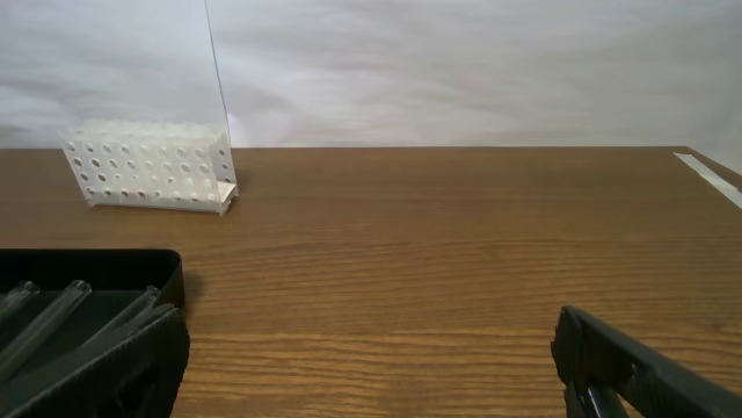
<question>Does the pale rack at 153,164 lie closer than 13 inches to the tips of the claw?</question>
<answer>No</answer>
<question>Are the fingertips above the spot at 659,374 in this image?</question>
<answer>Yes.</answer>
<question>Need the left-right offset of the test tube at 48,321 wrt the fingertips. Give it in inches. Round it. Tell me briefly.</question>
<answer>It's 11 inches to the left.</answer>
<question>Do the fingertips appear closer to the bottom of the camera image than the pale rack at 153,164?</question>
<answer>Yes.</answer>
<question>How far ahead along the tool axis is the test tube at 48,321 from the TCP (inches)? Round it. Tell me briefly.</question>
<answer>It's 5 inches.</answer>
